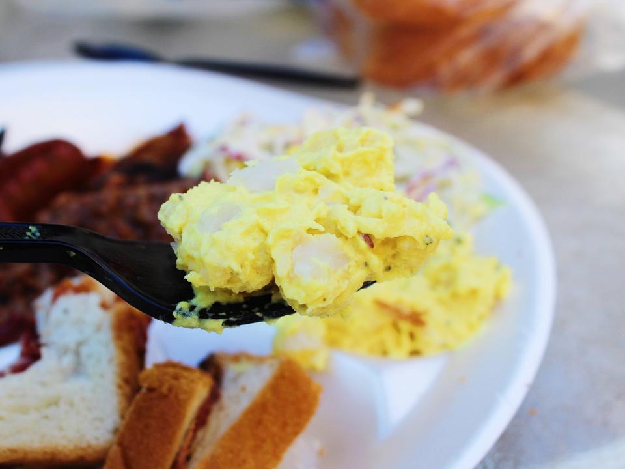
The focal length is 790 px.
Query: camera to the scoop of potato salad seen at column 304, row 224 distance pls
(a) 0.324 meters
(b) 0.191 meters
Result: b
Query: What's the camera's distance to the black utensil handle seen at column 218, row 64?
(a) 0.181 meters
(b) 0.794 meters
(c) 0.379 meters
Result: c
Query: Work out how far the scoop of potato salad seen at column 304, row 224 is from the black utensil handle seen at column 218, row 64.
(a) 0.134 meters
(b) 0.086 meters
(c) 0.055 meters
(d) 0.209 meters
Result: d
Query: Guess how far the spot at pixel column 222, row 98 is from the lens.
(a) 0.704 meters
(b) 0.337 meters
Result: b
Query: Estimate how far from the lens the spot at pixel column 581, row 137 is.
(a) 0.740 meters
(b) 0.370 meters
Result: b
Query: I'm wondering how far the spot at pixel column 157, row 38 is from the spot at pixel column 222, row 98.
(a) 0.214 meters
(b) 0.140 meters
Result: b
